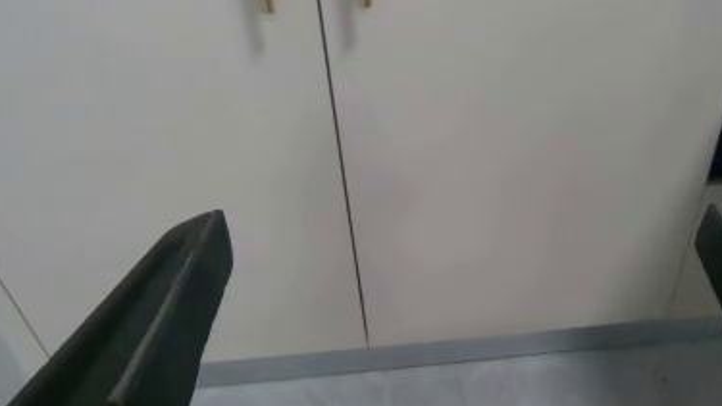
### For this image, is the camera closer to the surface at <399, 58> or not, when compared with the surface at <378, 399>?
Yes.

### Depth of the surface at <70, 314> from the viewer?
I'd estimate 30.7 inches.

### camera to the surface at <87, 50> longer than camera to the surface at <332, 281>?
No.

